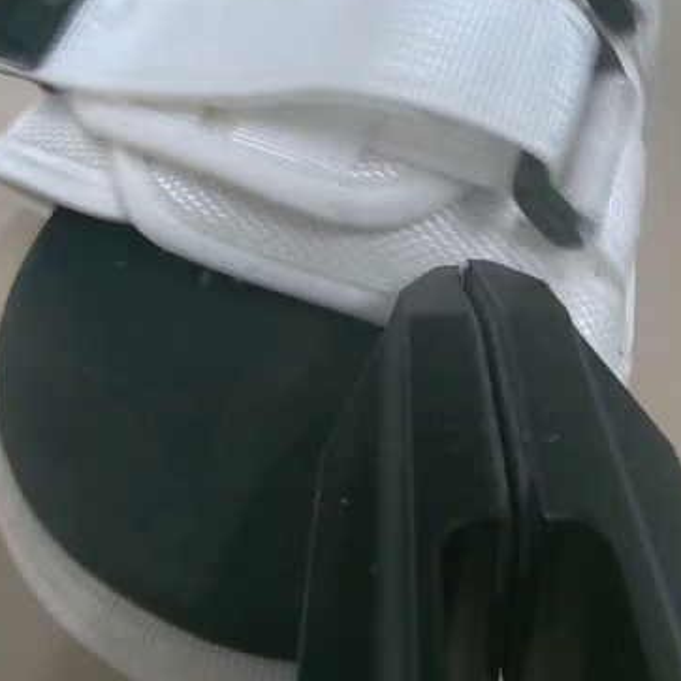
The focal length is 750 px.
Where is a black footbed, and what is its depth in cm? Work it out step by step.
Position in the image: (170, 394)
Edges: (121, 594), (205, 269)
Apparent size = √((205 − 121)² + (594 − 269)²) = 336 px
Physical size ≈ 4.4 cm
Distance = focal length × physical size / apparent size = 750 × 4.4 / 336 = 9.8 cm
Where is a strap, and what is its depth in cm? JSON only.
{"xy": [463, 63], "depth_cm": 9.5}
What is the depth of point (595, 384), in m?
0.067
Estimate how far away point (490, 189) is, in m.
0.099
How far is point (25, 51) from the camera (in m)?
0.125
